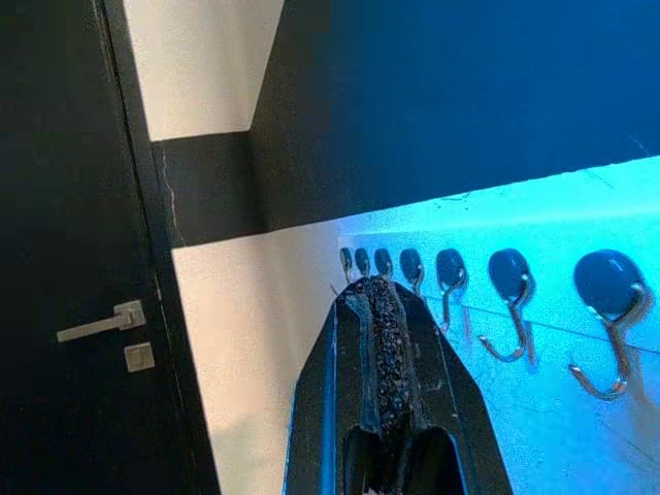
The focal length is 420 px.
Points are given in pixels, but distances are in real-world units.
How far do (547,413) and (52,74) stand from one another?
3.360ft

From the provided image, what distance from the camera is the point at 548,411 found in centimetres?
15.5

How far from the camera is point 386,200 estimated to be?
27.4 centimetres

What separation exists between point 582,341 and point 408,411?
0.095m

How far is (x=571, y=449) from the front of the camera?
0.146m

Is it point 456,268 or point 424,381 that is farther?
point 456,268

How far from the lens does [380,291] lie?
0.095m

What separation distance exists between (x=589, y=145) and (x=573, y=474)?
4.48 inches

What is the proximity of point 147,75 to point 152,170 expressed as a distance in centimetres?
19.9

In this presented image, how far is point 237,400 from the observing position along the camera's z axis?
0.892 meters

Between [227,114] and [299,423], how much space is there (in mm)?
914

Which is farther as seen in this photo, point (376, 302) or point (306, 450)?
point (376, 302)

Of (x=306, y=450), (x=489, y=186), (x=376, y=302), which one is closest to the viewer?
(x=306, y=450)

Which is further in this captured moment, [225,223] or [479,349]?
[225,223]

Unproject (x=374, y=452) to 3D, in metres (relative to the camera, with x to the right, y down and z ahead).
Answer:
(0.007, 0.035, 0.068)

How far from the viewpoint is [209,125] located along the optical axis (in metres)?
0.899

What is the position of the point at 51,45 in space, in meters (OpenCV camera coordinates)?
(-0.565, -0.394, 0.849)

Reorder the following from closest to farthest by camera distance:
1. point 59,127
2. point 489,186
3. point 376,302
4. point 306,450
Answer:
1. point 306,450
2. point 376,302
3. point 489,186
4. point 59,127

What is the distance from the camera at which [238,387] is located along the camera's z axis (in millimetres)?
893

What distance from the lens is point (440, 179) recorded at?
20.6 centimetres

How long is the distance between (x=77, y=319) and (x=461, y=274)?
89.2 centimetres

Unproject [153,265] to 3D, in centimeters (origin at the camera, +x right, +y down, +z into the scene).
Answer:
(-37.3, 5.3, 88.3)

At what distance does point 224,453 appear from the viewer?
2.926ft
